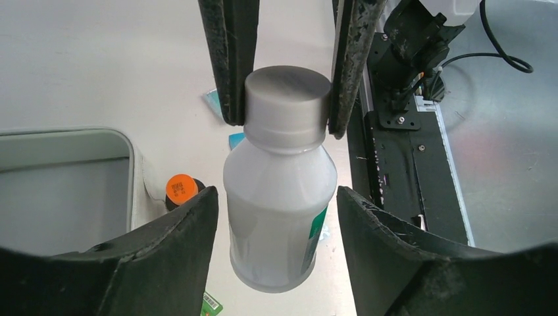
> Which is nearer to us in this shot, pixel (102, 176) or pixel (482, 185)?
pixel (102, 176)
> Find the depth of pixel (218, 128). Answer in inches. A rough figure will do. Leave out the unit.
16
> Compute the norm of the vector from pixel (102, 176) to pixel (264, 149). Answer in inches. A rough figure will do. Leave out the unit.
14
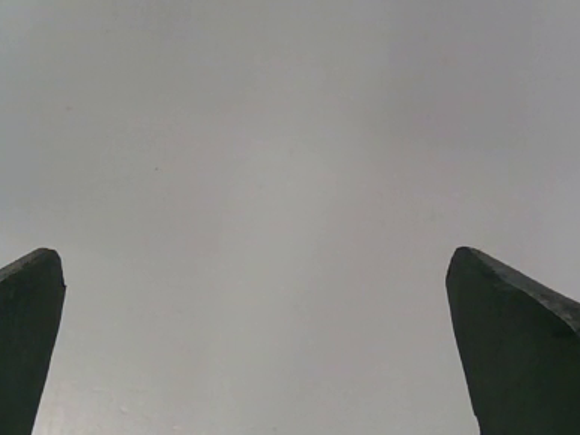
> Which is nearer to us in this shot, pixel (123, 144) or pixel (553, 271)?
pixel (123, 144)
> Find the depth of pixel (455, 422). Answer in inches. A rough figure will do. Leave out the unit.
14
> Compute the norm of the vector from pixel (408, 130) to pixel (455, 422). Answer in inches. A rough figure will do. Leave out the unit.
6
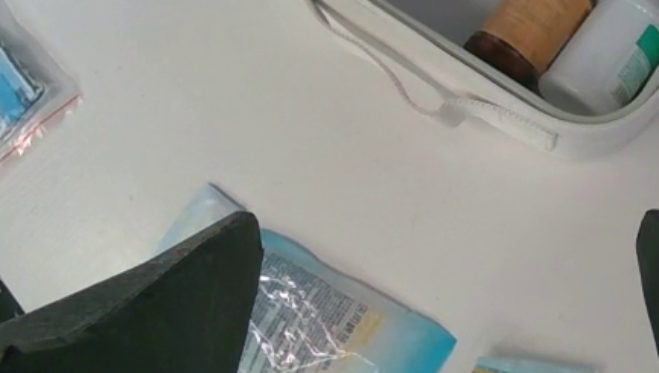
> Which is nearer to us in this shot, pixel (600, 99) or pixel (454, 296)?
pixel (600, 99)
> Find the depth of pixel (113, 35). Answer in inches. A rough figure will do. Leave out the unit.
18
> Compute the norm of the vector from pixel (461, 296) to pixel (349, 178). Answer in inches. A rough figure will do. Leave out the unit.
4
